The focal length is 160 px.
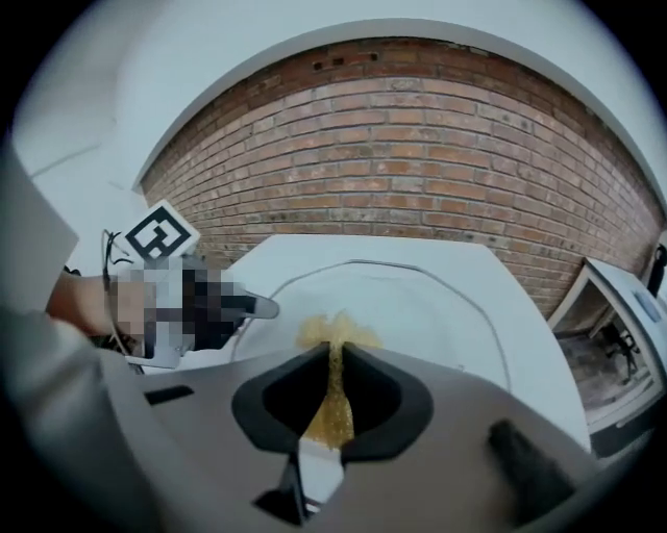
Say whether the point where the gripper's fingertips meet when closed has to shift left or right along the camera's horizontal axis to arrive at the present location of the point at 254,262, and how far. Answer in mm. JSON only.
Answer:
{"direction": "left", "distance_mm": 244}

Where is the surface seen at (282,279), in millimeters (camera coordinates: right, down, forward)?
(-131, 30, 383)

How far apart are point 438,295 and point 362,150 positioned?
51.7cm

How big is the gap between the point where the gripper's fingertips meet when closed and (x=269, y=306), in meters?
0.116

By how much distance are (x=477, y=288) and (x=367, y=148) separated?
539 millimetres

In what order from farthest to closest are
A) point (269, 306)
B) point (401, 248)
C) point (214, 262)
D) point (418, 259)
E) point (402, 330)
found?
point (214, 262) → point (401, 248) → point (418, 259) → point (402, 330) → point (269, 306)

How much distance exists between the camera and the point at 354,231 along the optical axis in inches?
25.92

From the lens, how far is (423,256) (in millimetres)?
406

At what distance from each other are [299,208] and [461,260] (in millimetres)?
641

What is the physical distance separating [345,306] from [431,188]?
0.512m

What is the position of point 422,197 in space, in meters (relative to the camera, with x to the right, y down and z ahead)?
(0.317, -0.255, 0.501)

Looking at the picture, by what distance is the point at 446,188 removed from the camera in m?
0.456

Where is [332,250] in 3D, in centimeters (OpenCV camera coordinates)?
(-0.6, -5.3, 48.0)

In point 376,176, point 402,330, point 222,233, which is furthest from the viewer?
point 222,233

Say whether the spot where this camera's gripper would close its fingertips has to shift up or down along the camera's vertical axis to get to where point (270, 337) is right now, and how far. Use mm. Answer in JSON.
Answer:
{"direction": "down", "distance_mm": 69}

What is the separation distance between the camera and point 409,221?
56.5 cm

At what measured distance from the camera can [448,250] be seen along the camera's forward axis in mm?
419

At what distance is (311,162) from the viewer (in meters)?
0.546

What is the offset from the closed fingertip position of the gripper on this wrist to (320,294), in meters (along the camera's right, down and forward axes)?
(-0.024, 0.004, 0.224)

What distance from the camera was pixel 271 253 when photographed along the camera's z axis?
0.500 meters

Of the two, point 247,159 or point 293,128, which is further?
point 247,159

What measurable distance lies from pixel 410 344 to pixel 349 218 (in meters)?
0.528

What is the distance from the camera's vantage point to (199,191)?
2.573 feet

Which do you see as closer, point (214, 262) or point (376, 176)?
point (376, 176)

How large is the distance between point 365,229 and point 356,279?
345 mm

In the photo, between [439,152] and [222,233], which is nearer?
[439,152]

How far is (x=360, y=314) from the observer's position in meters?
0.275
